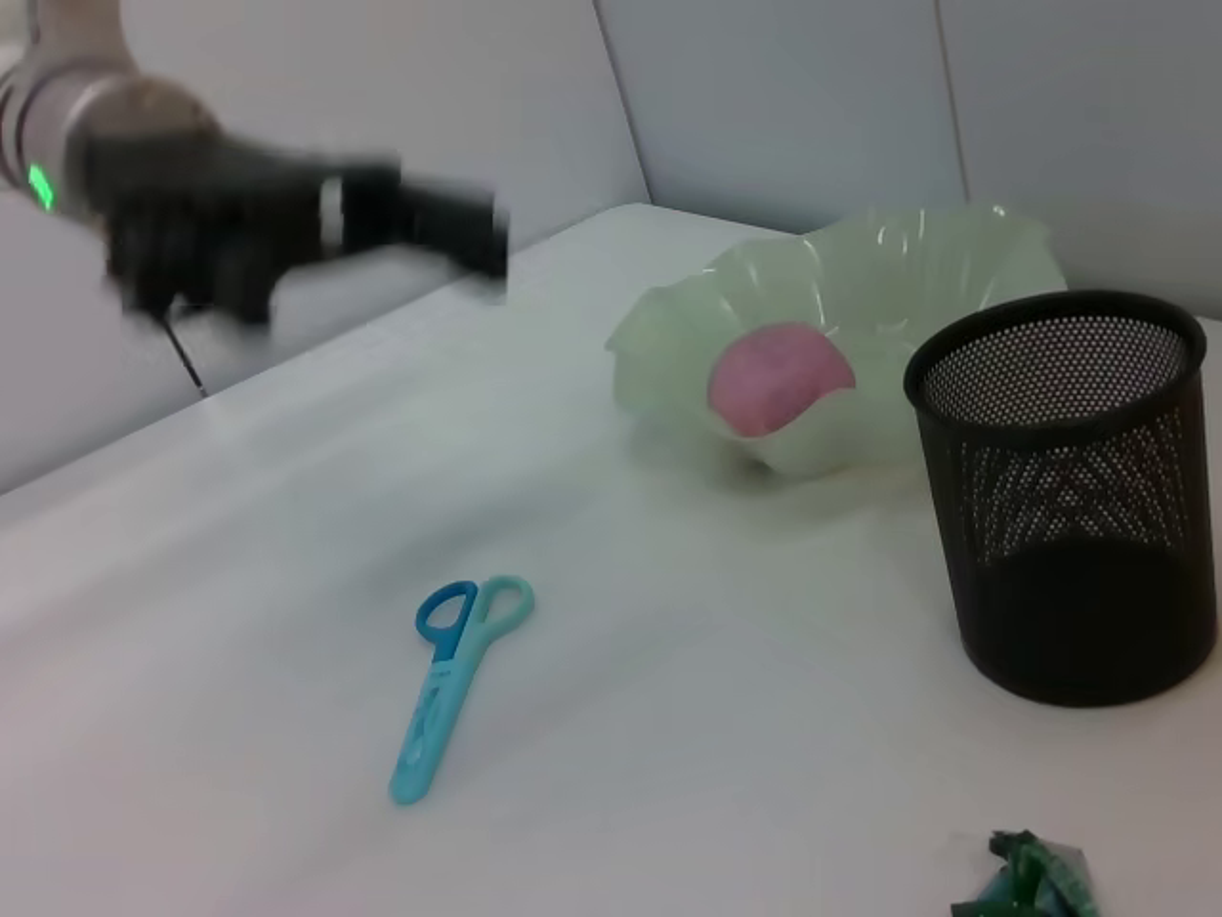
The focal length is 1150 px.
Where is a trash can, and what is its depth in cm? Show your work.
Location: (1083, 363)
Edges: (1053, 296), (1068, 704)
Span in pixels = sqrt((1068 - 1053)^2 + (704 - 296)^2) = 408 px
Physical span ≈ 12.8 cm
Distance from the camera = focal length * physical span / span in pixels = 1150 * 12.8 / 408 = 36.1 cm
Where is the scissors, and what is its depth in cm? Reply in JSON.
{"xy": [464, 640], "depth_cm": 47.6}
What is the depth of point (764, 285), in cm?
62.9
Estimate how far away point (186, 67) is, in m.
0.79
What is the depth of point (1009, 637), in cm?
35.8
